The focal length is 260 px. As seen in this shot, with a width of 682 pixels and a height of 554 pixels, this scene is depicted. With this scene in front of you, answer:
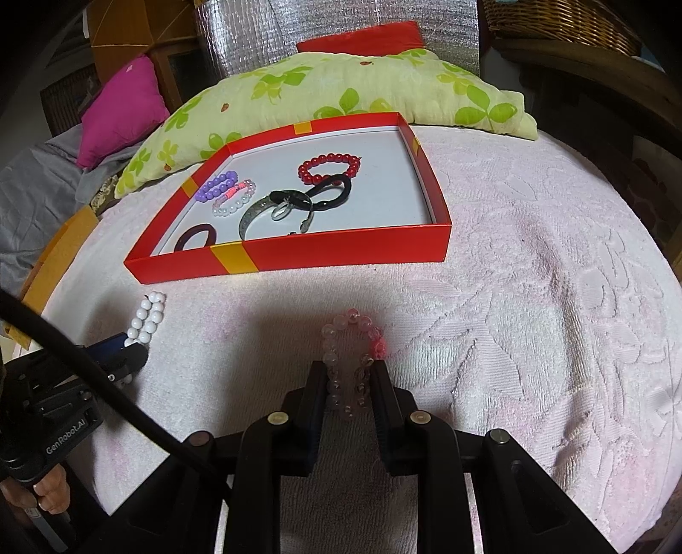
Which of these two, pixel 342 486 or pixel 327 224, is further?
pixel 327 224

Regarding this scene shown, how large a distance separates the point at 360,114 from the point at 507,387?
35.6cm

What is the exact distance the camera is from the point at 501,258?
6.22 inches

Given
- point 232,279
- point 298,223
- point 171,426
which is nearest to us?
point 171,426

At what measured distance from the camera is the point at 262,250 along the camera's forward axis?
156 mm

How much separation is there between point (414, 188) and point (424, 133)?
183 millimetres

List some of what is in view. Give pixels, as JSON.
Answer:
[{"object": "translucent pink bead bracelet", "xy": [351, 362]}]

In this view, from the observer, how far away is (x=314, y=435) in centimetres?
7.3

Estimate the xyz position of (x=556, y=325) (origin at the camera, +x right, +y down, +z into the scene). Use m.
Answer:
(0.128, 0.016, 0.121)

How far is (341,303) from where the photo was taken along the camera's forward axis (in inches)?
5.92

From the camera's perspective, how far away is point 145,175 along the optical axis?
0.394 m

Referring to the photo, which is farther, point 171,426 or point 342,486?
point 171,426

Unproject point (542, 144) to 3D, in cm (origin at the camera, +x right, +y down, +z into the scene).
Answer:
(34.6, -27.4, 30.0)

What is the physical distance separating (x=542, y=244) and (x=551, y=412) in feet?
0.436

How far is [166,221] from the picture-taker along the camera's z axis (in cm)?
22.7

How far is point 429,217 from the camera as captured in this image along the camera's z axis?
0.597 feet

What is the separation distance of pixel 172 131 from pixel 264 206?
404 millimetres

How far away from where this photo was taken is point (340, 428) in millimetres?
110
